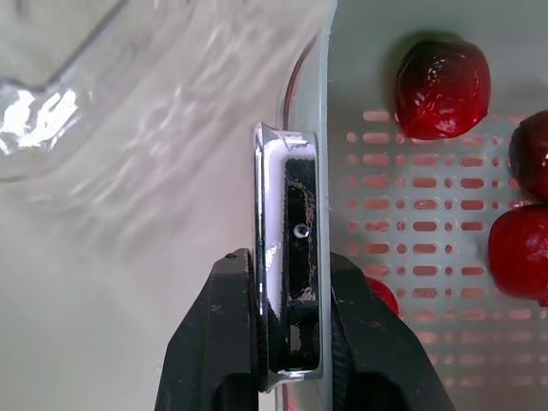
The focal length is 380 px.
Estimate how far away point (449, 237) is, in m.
0.144
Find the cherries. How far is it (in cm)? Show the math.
Position in the image: (443, 75)
Edges: (442, 41), (442, 138)
Span in the image = 138 − 41 = 97 px
Actual span ≈ 3.2 cm
Distance from the camera = focal length × actual span ÷ span in the image = 380 × 3.2 ÷ 97 = 12.5 cm
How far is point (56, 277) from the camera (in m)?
0.169
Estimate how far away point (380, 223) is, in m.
0.144
